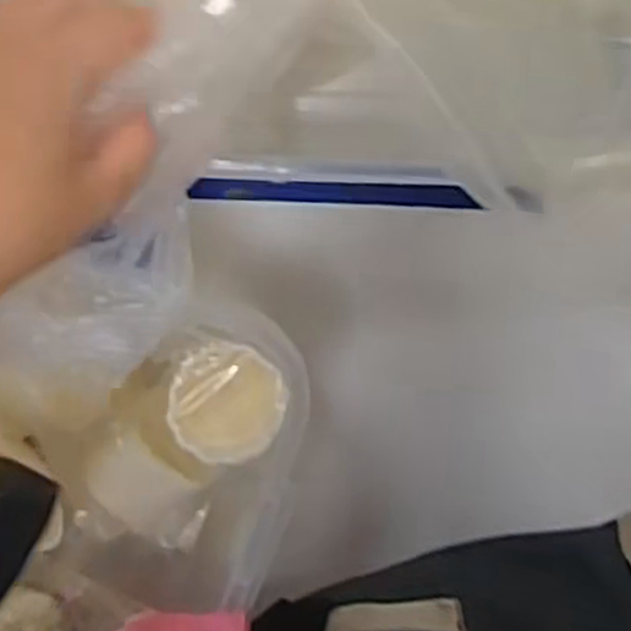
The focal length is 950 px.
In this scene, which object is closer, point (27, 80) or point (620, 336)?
point (27, 80)

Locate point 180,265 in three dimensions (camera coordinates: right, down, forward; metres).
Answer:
(-0.056, -0.021, 0.392)

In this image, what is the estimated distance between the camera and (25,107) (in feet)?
1.027

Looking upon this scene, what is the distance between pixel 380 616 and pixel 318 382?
0.457 ft

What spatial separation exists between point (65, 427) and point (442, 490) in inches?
10.04

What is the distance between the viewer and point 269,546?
1.442 feet

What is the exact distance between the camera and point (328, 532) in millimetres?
592

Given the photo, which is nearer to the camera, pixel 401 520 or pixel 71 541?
pixel 71 541

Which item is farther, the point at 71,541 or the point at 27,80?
the point at 71,541

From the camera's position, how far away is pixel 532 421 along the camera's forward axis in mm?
592

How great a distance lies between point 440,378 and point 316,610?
0.513ft

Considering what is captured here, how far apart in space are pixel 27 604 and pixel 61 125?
25.6 centimetres

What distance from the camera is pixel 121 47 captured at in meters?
0.333

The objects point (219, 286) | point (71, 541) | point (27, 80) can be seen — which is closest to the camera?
point (27, 80)

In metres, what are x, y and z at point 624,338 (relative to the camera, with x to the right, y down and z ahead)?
(0.181, 0.012, 0.573)

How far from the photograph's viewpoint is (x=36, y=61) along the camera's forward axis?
31.8cm

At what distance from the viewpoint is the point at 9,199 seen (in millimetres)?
313

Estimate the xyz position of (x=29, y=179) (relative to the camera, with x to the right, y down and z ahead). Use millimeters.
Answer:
(-97, -46, 316)

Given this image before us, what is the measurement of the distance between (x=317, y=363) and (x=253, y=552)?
16.3 centimetres

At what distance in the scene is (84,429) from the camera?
0.447 meters

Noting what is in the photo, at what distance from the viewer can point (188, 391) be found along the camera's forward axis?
407 mm

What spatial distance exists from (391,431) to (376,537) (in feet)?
0.216

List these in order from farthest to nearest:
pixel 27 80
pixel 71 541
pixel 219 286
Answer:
pixel 219 286 > pixel 71 541 > pixel 27 80
